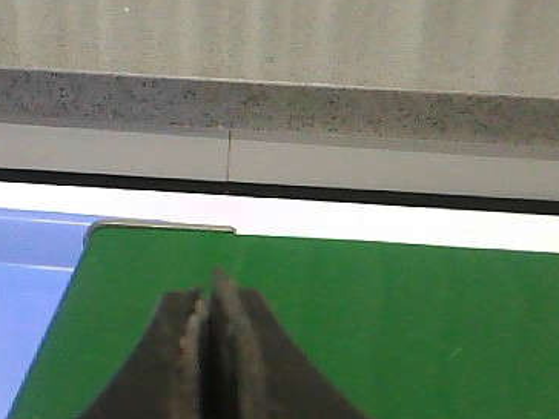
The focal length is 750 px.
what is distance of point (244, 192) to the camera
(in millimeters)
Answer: 602
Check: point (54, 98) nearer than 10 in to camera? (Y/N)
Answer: N
